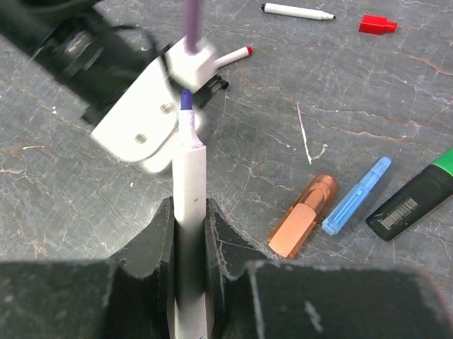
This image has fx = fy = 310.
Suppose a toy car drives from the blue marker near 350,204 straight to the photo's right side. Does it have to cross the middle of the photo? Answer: No.
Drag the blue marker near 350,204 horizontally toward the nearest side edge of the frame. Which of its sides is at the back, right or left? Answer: Left.
